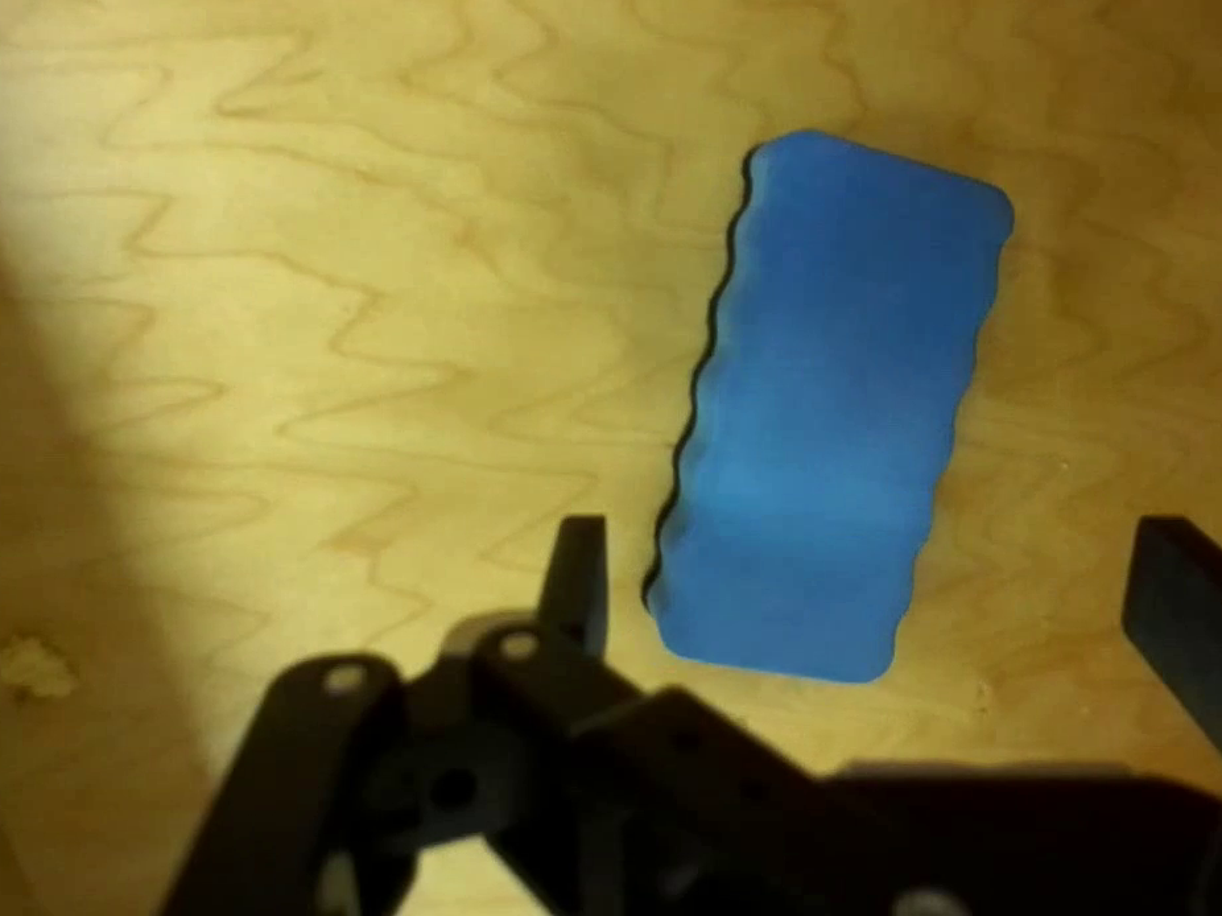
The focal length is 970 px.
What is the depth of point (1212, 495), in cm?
24.8
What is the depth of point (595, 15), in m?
0.19
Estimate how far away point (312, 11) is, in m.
0.18
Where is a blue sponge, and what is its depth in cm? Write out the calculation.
Location: (867, 234)
Opposite edges: (760, 669), (889, 155)
Apparent span = √((889 − 760)² + (669 − 155)²) = 530 px
True span ≈ 10.6 cm
Distance from the camera = focal length × true span ÷ apparent span = 970 × 10.6 ÷ 530 = 19.4 cm
